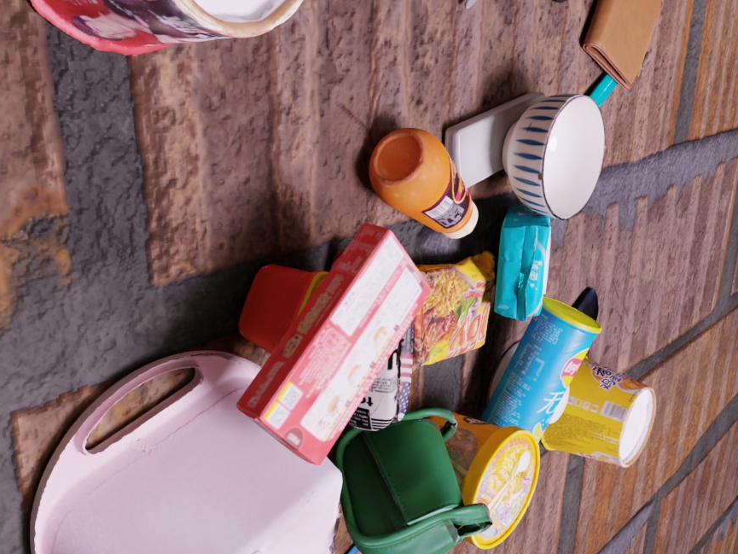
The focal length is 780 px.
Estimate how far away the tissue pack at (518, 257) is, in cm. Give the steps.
Edge pixels: (529, 209), (515, 319)
Actual size parallel to the image plane: about 11.0 cm
Size in pixels = sqrt((529 - 515)^2 + (319 - 209)^2) = 111 px
Distance = focal length * actual size / size in pixels = 780 * 11.0 / 111 = 77.3 cm
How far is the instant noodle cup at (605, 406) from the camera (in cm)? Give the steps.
Edge pixels: (622, 374), (586, 457)
Actual size parallel to the image plane: about 11.9 cm
Size in pixels = sqrt((622 - 586)^2 + (457 - 374)^2) = 90 px
Distance = focal length * actual size / size in pixels = 780 * 11.9 / 90 = 103.1 cm
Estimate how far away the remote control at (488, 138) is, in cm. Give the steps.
Edge pixels: (445, 146), (544, 94)
Actual size parallel to the image plane: about 10.9 cm
Size in pixels = sqrt((544 - 445)^2 + (146 - 94)^2) = 112 px
Distance = focal length * actual size / size in pixels = 780 * 10.9 / 112 = 75.9 cm
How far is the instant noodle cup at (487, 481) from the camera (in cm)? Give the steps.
Edge pixels: (487, 423), (487, 549)
Actual size parallel to the image plane: about 12.4 cm
Size in pixels = 549 - 423 = 126 px
Distance = focal length * actual size / size in pixels = 780 * 12.4 / 126 = 76.8 cm
